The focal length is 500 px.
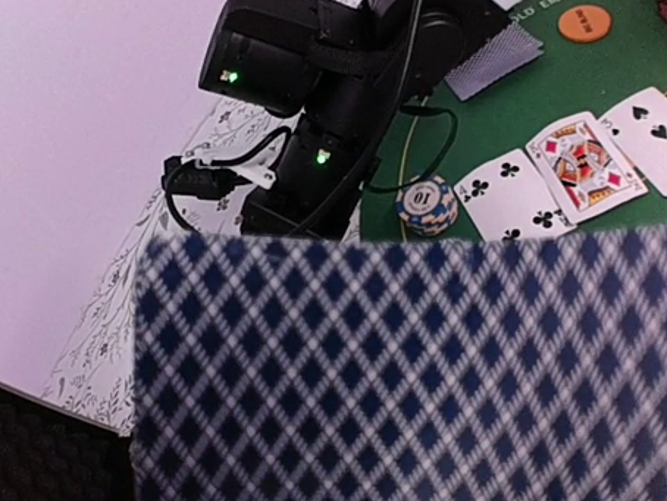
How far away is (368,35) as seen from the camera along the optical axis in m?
0.267

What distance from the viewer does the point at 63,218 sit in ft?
1.736

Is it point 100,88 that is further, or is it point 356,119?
point 100,88

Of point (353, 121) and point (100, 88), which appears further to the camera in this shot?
point (100, 88)

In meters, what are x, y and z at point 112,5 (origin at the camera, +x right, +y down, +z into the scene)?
(-0.254, -0.279, 0.488)

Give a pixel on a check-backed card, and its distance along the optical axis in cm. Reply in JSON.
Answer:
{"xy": [440, 417], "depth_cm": 4.7}

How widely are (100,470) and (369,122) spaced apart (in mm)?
341

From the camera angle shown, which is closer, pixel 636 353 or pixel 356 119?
pixel 636 353

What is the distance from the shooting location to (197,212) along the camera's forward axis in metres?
0.532

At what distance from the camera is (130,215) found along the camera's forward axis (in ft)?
1.946

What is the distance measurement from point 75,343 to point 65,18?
1.249ft

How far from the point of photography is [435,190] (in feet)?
1.127

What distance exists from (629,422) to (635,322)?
0.034 feet

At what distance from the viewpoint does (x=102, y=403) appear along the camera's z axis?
0.478 m

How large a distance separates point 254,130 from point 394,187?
0.217 metres

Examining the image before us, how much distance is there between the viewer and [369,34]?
0.870ft

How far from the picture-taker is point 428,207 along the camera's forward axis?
0.339m

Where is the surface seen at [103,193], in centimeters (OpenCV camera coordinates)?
(-27.7, -6.9, 55.8)
